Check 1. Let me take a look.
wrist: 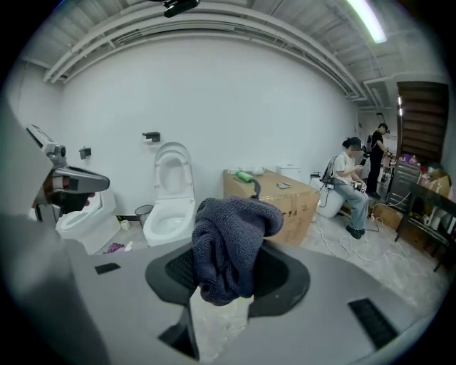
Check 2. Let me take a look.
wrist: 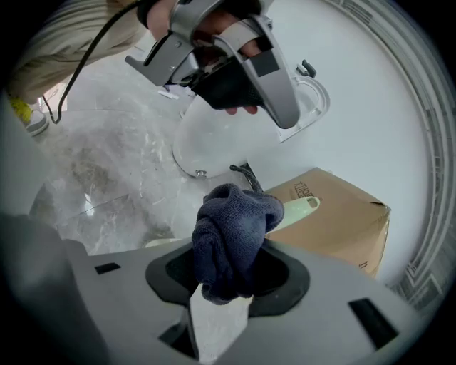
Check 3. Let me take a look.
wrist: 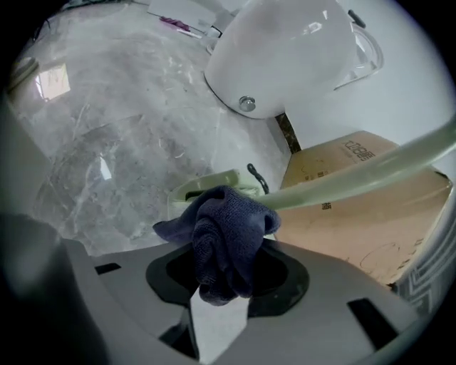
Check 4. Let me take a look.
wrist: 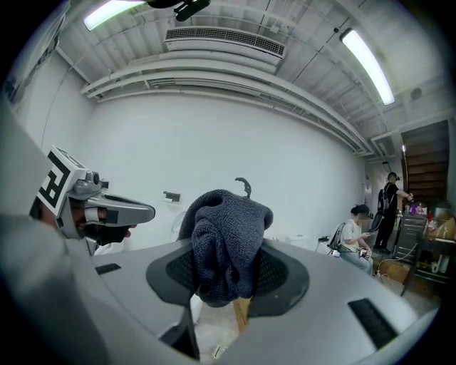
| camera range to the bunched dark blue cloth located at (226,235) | 0.08 metres |
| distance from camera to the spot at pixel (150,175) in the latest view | 1.11 metres |
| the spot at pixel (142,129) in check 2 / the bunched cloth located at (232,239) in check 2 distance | 0.60 metres |
